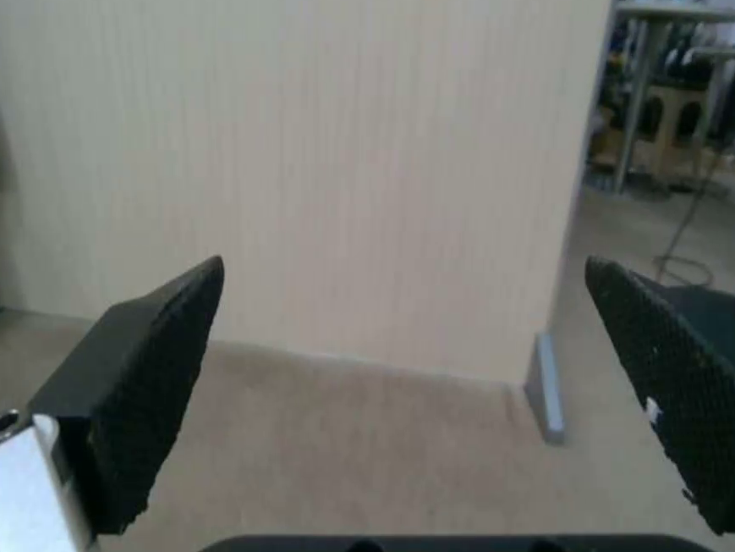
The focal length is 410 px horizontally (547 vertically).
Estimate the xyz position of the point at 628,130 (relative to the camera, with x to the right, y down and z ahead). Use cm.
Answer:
(161.0, -67.1, 252.2)

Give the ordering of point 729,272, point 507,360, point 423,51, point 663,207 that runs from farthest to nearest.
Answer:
point 663,207
point 729,272
point 507,360
point 423,51

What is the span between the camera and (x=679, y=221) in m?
2.043

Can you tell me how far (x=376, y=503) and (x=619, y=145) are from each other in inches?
110.54

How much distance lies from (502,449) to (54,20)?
1.007 meters

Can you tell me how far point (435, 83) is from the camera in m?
0.715

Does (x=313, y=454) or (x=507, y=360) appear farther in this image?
(x=507, y=360)

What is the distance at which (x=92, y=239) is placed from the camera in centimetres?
89.4

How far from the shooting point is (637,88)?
246.9cm

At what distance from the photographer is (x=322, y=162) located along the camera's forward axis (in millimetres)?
785

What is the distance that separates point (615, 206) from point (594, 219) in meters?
0.325

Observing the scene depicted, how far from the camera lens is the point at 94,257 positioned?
0.912 m

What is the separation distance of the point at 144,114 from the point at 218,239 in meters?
0.223

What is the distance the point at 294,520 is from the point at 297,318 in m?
0.358

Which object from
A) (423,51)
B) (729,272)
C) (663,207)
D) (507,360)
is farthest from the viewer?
(663,207)

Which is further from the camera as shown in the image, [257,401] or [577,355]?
[577,355]

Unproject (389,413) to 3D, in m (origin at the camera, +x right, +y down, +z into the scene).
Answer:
(0.043, 0.204, 0.829)

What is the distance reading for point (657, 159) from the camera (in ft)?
9.001

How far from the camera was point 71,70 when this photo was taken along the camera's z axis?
2.513ft

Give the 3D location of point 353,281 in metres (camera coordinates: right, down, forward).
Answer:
(-0.030, 0.008, 0.871)

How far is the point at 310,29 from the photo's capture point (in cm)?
70.3

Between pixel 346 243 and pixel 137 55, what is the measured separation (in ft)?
1.518

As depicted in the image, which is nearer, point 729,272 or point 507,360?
point 507,360
